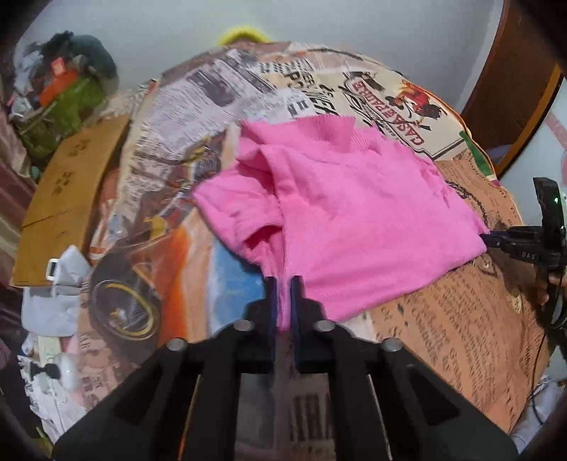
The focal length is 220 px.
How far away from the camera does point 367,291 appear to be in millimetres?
136

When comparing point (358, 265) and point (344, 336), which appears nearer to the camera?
point (344, 336)

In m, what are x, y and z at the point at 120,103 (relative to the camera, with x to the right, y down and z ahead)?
(-0.624, -0.481, 0.547)

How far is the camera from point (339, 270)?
0.14 meters

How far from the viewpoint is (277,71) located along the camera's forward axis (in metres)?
0.47

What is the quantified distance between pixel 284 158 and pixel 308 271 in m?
0.12

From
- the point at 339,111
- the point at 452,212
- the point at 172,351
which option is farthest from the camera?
the point at 339,111

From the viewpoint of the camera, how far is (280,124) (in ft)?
0.80

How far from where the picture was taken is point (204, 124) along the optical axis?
1.336 ft

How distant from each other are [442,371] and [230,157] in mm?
371

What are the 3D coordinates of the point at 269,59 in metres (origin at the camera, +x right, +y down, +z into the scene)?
(-0.040, -0.470, 0.467)

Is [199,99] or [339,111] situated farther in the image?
[199,99]

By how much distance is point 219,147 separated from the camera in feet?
1.21

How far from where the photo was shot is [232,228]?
17.4cm

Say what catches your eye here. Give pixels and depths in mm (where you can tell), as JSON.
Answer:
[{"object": "pink knit sweater", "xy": [340, 213], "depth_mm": 183}, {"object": "cardboard sheet", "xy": [66, 203]}]

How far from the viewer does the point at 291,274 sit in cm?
14.0

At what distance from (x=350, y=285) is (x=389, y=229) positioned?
0.241ft

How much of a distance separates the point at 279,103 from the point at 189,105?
242 millimetres
